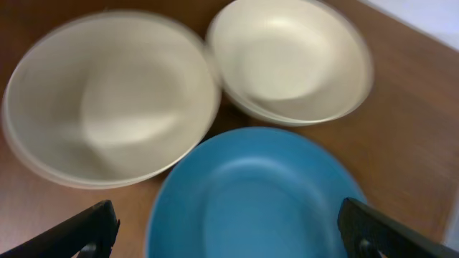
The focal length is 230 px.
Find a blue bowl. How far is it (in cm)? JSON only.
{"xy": [255, 189], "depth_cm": 25.3}
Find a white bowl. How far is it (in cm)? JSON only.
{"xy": [112, 97], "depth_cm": 28.0}
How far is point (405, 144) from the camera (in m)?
0.312
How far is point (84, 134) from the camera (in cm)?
25.8
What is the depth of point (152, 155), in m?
0.259
